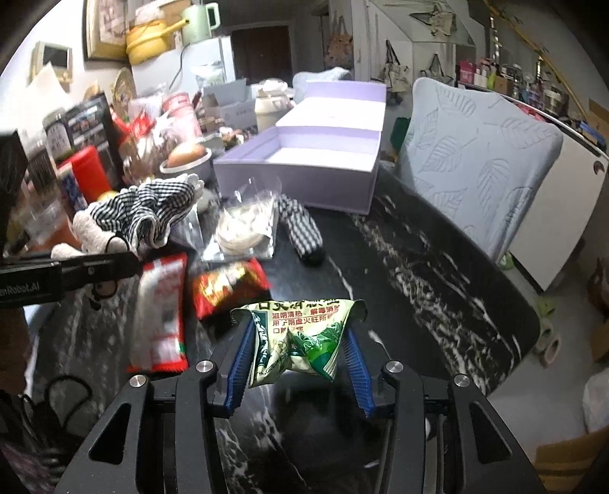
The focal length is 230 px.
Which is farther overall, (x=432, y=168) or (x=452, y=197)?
(x=432, y=168)

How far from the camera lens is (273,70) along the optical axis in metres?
2.826

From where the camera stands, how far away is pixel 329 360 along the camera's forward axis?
10.2 centimetres

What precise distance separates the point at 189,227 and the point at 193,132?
0.406 metres

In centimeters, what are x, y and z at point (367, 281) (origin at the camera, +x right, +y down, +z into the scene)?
(5.9, 2.0, 20.2)

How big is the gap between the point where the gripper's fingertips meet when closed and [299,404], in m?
0.058

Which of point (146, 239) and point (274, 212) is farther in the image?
point (274, 212)

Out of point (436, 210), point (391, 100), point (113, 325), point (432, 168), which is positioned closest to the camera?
point (113, 325)

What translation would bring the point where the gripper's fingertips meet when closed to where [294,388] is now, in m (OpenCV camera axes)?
(-0.005, 0.050, 0.011)

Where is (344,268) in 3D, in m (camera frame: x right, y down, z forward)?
(0.041, 0.008, 0.215)

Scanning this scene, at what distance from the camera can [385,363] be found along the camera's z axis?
7.7cm

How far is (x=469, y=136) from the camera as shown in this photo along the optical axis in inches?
15.27

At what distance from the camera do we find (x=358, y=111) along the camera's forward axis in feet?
1.467

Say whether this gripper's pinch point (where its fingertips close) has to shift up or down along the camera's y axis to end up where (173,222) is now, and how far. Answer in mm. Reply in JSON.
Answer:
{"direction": "up", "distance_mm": 69}

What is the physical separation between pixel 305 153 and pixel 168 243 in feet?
1.032

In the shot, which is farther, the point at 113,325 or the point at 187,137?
the point at 187,137

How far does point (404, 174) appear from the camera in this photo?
1.884 ft

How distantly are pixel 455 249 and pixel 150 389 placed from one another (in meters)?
0.286

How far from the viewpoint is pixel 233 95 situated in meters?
0.657

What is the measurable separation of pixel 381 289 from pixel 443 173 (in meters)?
0.453

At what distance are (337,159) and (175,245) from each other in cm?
31.6

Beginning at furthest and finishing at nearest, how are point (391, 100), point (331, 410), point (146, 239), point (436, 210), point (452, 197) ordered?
point (391, 100), point (452, 197), point (436, 210), point (146, 239), point (331, 410)

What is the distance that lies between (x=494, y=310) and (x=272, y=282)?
0.216 meters

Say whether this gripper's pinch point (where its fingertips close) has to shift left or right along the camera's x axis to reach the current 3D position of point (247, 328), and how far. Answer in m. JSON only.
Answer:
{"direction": "left", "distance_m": 0.025}

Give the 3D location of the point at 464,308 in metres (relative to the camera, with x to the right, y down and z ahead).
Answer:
(0.147, 0.044, 0.170)

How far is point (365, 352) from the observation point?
0.281ft

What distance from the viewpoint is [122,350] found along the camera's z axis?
0.520ft
